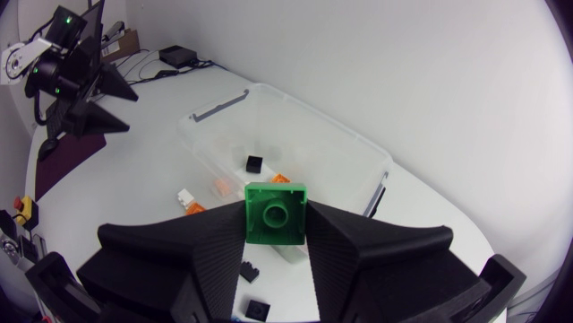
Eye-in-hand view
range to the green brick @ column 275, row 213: 4.1 in
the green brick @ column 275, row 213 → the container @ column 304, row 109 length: 10.0 in
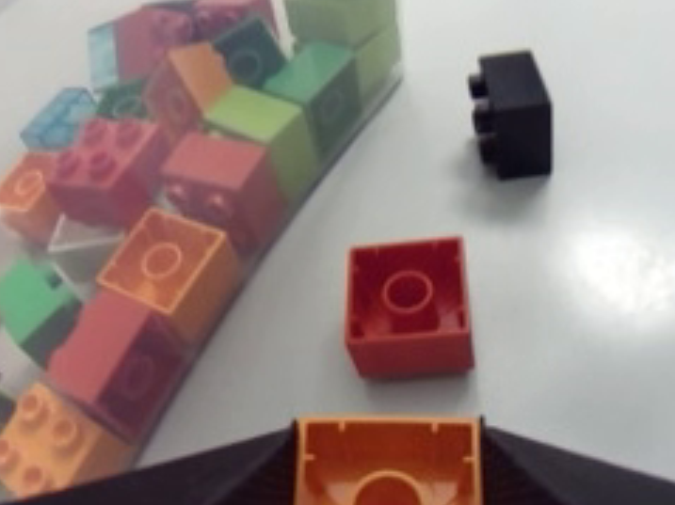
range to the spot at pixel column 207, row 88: 6.2 in
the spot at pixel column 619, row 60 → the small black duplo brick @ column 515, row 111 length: 3.5 in
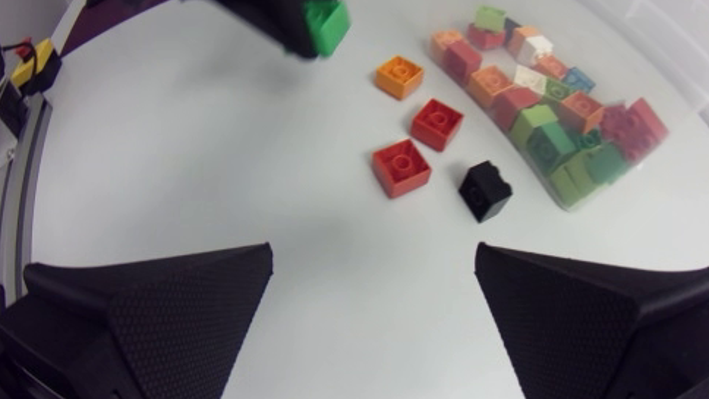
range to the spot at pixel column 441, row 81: 12.0 in
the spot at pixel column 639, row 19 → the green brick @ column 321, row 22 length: 6.6 in
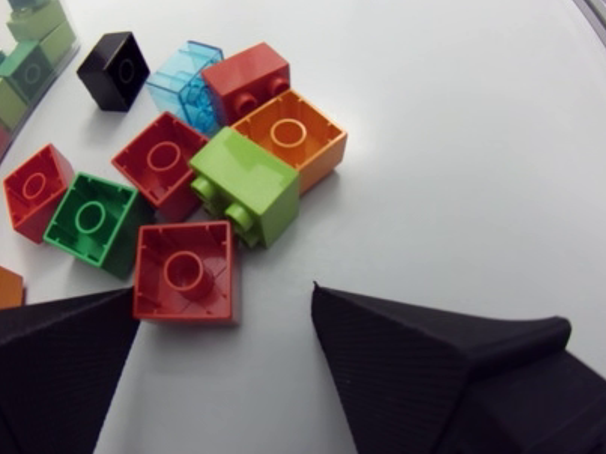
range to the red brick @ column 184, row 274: 4.3 in
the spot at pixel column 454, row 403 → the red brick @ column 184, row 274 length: 3.6 in
